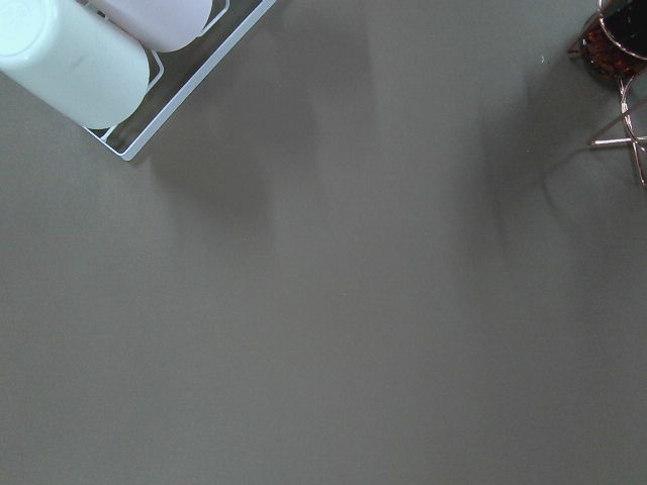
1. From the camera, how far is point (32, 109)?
around 431 millimeters
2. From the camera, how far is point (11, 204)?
around 416 millimeters
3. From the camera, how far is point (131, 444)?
around 378 millimeters
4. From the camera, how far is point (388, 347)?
around 386 millimeters
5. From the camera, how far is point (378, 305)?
around 391 millimeters
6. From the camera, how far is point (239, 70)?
around 433 millimeters
